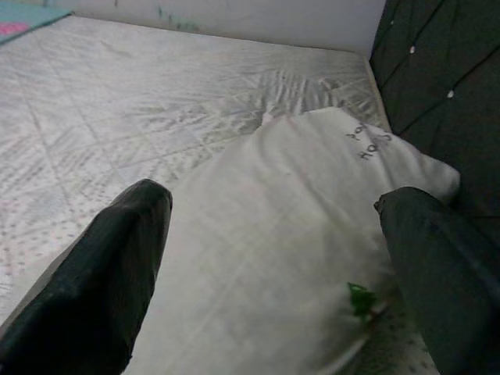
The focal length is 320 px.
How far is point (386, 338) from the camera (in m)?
0.417
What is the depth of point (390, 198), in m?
0.100
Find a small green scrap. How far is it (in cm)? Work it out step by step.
Pixel: (361, 297)
Endpoints: (353, 313), (364, 287)
Size in the image = sqrt((364 - 353)**2 + (313 - 287)**2) = 28 px
True size ~ 2.9 cm
Distance from the camera = focal length * true size / size in the image = 320 * 2.9 / 28 = 33.1 cm
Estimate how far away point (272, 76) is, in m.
0.997
